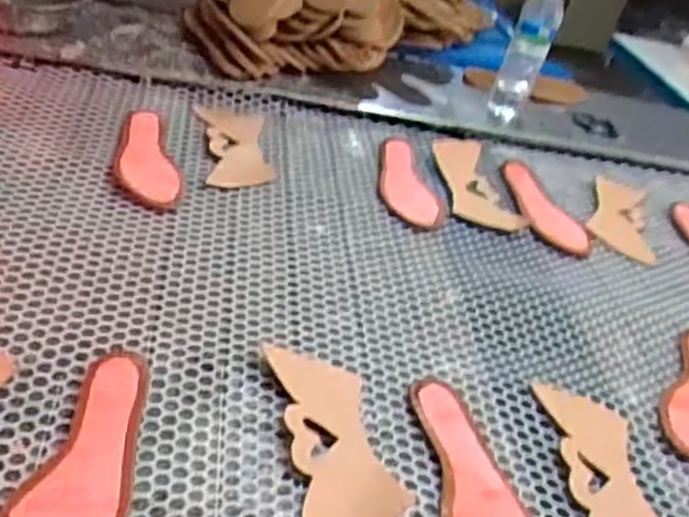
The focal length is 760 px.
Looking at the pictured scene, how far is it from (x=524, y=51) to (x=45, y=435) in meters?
0.87

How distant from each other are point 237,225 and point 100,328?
223mm

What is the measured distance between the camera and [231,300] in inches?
29.23

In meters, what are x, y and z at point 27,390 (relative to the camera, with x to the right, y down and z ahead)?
(-0.249, 0.104, 0.601)

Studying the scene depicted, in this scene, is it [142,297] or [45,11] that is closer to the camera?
[142,297]

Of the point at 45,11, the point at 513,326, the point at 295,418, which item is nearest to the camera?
the point at 295,418

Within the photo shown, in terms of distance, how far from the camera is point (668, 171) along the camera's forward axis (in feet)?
3.92

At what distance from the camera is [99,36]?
1.09 m

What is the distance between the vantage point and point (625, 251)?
3.233 ft

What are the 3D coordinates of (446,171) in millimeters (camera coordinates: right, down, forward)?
(141, -119, 1053)

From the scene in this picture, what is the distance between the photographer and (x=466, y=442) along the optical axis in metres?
0.65

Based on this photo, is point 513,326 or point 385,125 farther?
point 385,125

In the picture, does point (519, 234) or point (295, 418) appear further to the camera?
point (519, 234)

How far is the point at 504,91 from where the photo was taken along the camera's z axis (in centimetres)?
119.9

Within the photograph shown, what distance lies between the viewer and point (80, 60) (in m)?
1.04

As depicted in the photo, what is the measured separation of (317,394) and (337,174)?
0.41 meters

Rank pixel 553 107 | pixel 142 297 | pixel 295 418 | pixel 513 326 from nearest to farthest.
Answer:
pixel 295 418
pixel 142 297
pixel 513 326
pixel 553 107

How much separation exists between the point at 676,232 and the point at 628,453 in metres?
0.45

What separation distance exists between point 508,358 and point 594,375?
93 mm

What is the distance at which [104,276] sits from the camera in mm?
728

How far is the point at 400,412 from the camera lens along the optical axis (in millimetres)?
670

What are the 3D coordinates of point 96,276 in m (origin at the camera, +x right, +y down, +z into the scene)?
(-0.235, 0.017, 0.724)

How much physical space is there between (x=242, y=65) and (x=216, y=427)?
62.2 centimetres
